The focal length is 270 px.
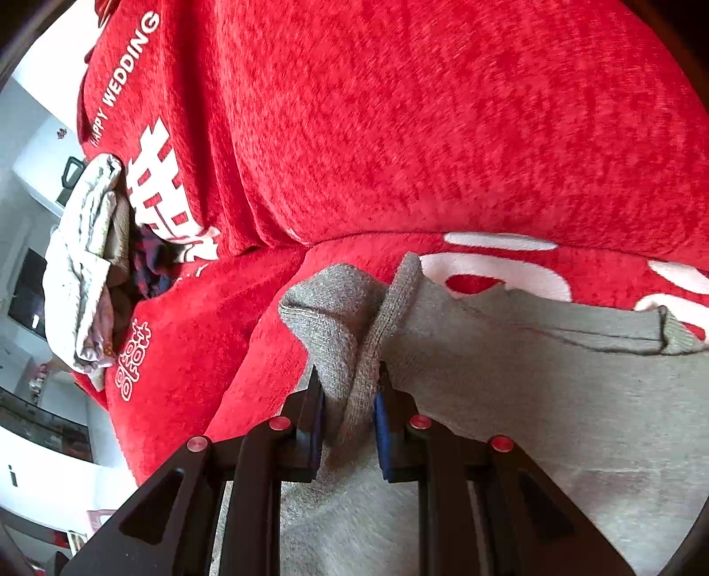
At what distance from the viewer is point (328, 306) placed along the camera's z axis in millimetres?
124

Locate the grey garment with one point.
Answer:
(554,399)

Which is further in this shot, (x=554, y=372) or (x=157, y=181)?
(x=157, y=181)

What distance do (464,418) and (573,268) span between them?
14.2 cm

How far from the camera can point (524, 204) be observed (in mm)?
138

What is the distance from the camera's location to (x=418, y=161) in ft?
0.484

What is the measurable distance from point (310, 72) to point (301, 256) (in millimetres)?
267

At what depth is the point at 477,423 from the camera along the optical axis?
0.426ft

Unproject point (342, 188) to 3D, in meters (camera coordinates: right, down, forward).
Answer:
(-0.004, -0.090, 0.202)

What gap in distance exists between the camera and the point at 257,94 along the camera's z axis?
0.518ft

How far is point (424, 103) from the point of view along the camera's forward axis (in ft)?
0.363

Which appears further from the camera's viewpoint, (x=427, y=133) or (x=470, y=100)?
(x=427, y=133)

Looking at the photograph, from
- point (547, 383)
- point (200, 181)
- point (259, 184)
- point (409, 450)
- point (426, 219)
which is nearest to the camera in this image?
point (409, 450)

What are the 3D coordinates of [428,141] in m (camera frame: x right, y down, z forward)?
(0.046, -0.092, 0.132)

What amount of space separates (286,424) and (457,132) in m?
0.156

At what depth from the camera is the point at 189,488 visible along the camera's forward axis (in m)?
0.047

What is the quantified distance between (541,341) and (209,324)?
0.385 m

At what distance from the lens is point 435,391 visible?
140 mm
